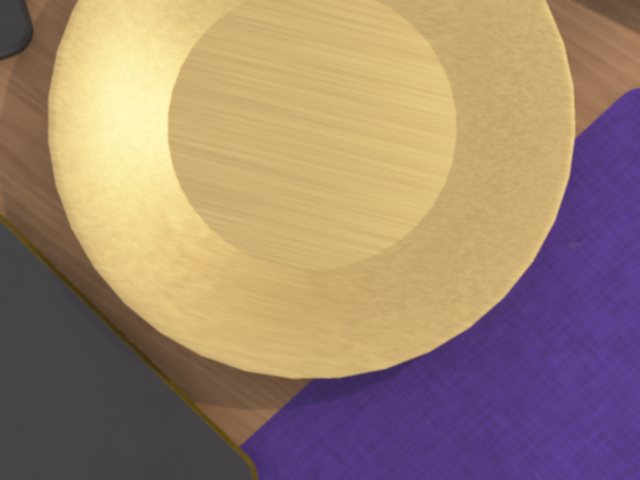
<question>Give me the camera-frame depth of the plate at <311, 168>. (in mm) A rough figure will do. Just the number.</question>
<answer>557</answer>
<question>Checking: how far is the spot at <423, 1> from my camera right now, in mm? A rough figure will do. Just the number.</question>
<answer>562</answer>
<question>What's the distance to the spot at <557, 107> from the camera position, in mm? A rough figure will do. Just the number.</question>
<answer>541</answer>
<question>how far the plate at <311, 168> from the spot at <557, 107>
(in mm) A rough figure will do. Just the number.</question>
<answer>99</answer>
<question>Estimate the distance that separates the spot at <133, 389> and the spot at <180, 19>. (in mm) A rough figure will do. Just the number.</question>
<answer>147</answer>
